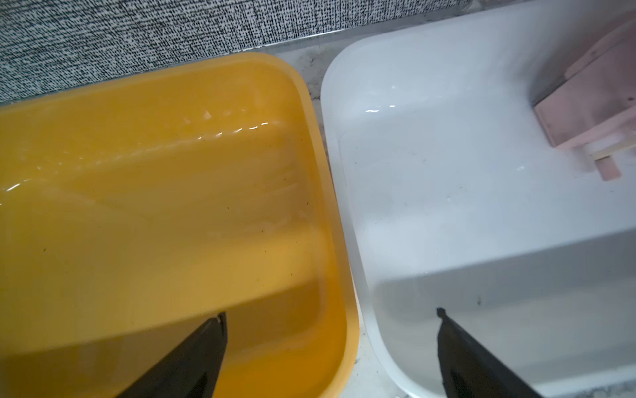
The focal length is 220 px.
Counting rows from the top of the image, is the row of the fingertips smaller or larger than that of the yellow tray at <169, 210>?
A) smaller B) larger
B
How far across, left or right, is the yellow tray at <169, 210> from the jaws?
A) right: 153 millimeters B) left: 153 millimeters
B
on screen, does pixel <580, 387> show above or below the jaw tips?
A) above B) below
B
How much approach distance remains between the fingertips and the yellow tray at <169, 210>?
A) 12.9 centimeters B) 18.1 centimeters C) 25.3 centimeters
A
